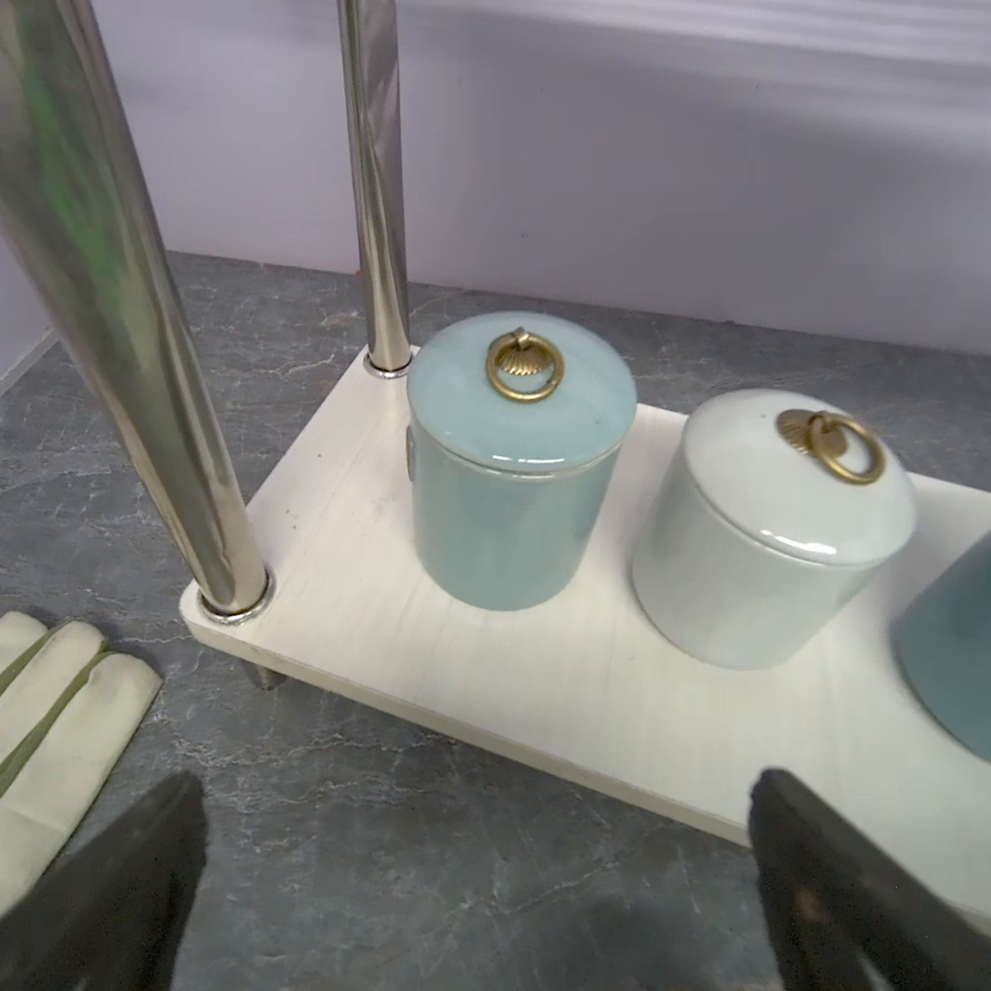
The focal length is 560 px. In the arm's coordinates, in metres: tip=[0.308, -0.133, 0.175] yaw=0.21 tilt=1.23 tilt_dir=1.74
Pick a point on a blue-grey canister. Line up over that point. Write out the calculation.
Blue-grey canister: at (520, 386)
Going straight down, the gripper lands at: (428, 941)
Offset right in the picture ~ 0.020 m
Offset up in the picture ~ 0.117 m
Picture right, in the arm's axes = (cos(yaw), sin(yaw)) = (cos(0.21), sin(0.21)) = (0.978, 0.208)
Picture up, in the arm's axes = (-sin(yaw), cos(yaw)) = (-0.208, 0.978)
Move = offset right * picture right + offset up * picture up = 0.020 * (0.978, 0.208) + 0.117 * (-0.208, 0.978) = (-0.005, 0.119) m
New position = tip + move = (0.308, -0.133) + (-0.005, 0.119) = (0.303, -0.014) m
Distance to move = sqrt((-0.005)**2 + 0.119**2) = 0.119 m
Lined up already (within 0.02 m)? 0.119 >= 0.02, so no
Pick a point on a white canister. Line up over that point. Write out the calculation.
White canister: at (784, 504)
Going straight down, the gripper lands at: (428, 941)
Offset right in the picture ~ 0.101 m
Offset up in the picture ~ 0.085 m
Picture right, in the arm's axes = (cos(yaw), sin(yaw)) = (cos(0.21), sin(0.21)) = (0.978, 0.208)
Picture up, in the arm's axes = (-sin(yaw), cos(yaw)) = (-0.208, 0.978)
Move = offset right * picture right + offset up * picture up = 0.101 * (0.978, 0.208) + 0.085 * (-0.208, 0.978) = (0.081, 0.104) m
New position = tip + move = (0.308, -0.133) + (0.081, 0.104) = (0.389, -0.029) m
Distance to move = sqrt(0.081**2 + 0.104**2) = 0.132 m
Lined up already (within 0.02 m)? 0.132 >= 0.02, so no
